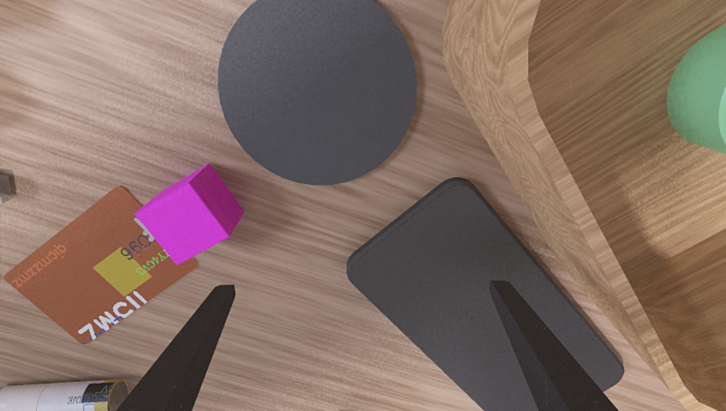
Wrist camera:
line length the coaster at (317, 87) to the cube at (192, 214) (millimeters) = 75
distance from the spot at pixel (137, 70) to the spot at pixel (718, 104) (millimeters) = 233
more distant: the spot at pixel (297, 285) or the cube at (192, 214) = spot at pixel (297, 285)
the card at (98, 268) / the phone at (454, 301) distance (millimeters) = 182
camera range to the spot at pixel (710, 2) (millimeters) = 182
